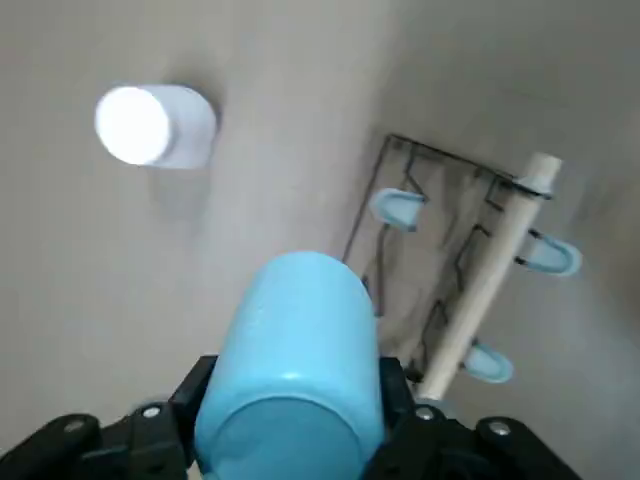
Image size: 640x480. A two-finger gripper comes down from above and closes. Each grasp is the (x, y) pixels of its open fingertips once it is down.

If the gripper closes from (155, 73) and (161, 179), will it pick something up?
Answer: Yes

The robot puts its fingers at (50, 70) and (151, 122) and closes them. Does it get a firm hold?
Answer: No

